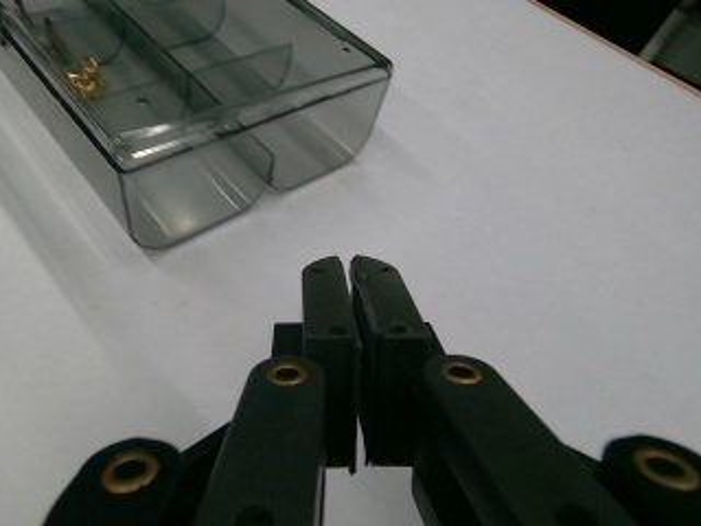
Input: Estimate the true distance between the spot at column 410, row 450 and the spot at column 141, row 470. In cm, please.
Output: 4 centimetres
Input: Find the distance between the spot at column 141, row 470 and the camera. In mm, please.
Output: 55 millimetres
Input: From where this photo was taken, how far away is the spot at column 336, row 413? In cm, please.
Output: 8 centimetres
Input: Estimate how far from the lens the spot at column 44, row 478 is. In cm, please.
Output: 12 centimetres
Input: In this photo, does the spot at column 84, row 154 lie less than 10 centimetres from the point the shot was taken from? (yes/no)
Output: no
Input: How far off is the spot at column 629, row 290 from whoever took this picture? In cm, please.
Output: 23 centimetres
